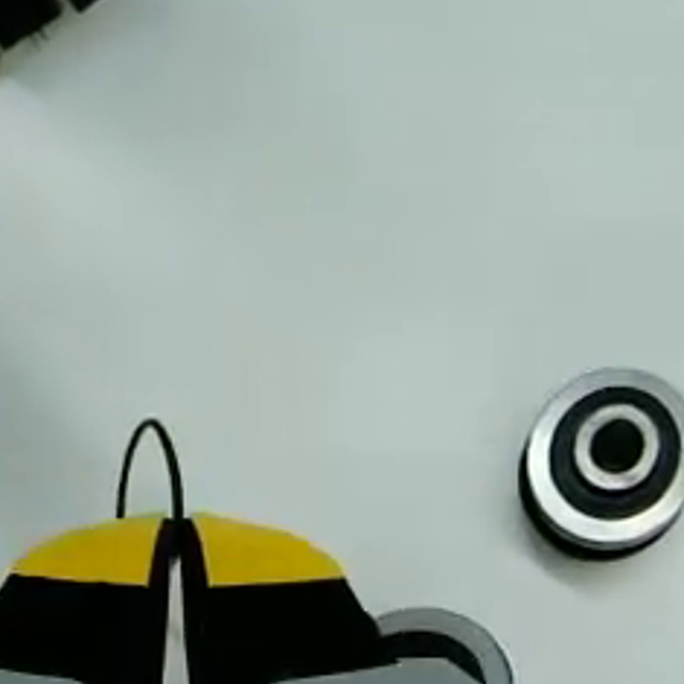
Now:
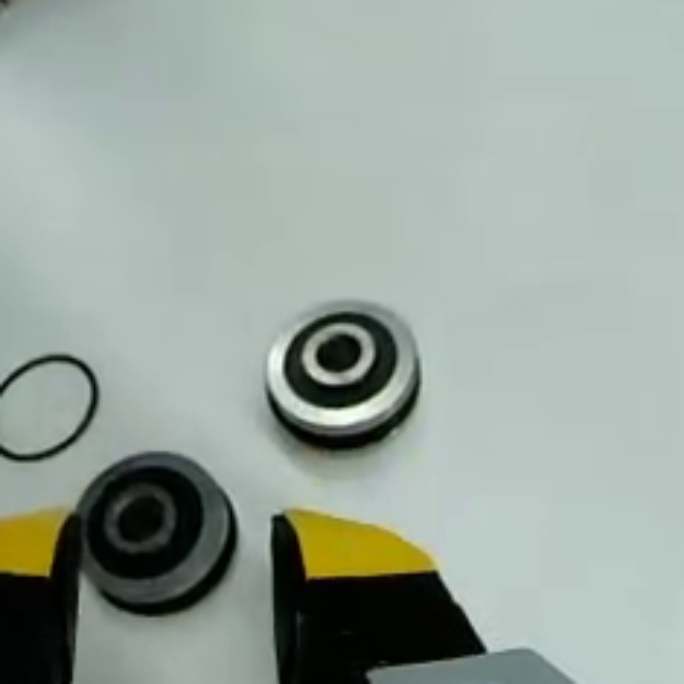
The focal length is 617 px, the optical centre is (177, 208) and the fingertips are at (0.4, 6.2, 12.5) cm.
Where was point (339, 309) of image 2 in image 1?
[602, 383]
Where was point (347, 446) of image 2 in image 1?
[622, 551]
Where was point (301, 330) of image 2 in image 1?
[564, 415]
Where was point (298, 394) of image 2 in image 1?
[566, 499]
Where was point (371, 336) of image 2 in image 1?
[651, 420]
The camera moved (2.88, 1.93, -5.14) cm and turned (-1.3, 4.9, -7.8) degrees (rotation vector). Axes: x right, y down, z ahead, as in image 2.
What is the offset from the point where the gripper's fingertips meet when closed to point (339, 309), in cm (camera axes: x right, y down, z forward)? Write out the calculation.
Match in image 1: (602, 383)
Lens distortion: too large to triangulate
Estimated depth ≈ 16.9 cm
Right of the camera ≈ 4.6 cm
Down from the camera ≈ 2.9 cm
Offset = (right, down, depth) - fingertips = (4.6, 2.9, 16.9) - (0.4, 6.2, 12.5) = (4.2, -3.3, 4.4) cm
If I closed now, would that point be between the fingertips? no
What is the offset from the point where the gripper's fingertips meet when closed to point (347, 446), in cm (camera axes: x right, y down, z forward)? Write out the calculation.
Match in image 1: (622, 551)
Lens distortion: too large to triangulate
Estimated depth ≈ 15.0 cm
Right of the camera ≈ 4.5 cm
Down from the camera ≈ 6.3 cm
Offset = (right, down, depth) - fingertips = (4.5, 6.3, 15.0) - (0.4, 6.2, 12.5) = (4.1, 0.1, 2.5) cm
If I closed now, would that point be between the fingertips? no
